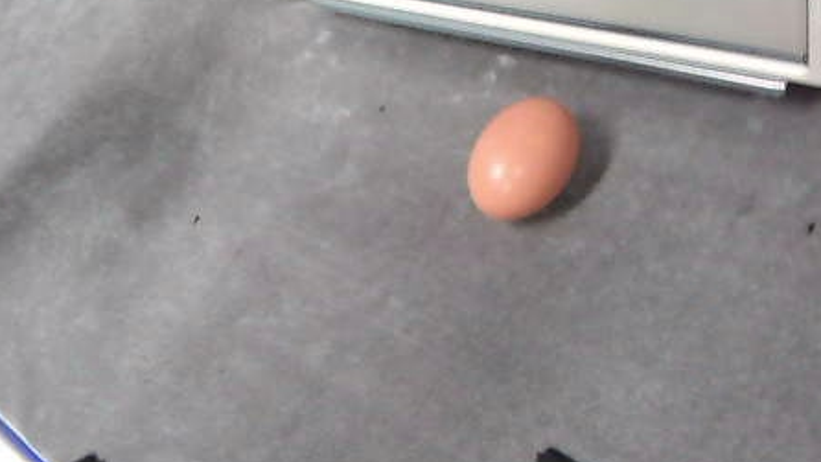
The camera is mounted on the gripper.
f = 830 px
1. how wide would u say the egg at x=525, y=161 is
Tell me briefly.
Close to 0.058 m.
2. Tell me how far into the scene the egg at x=525, y=161 sits, measured from the camera. Tell me briefly.
Looks like 0.350 m.
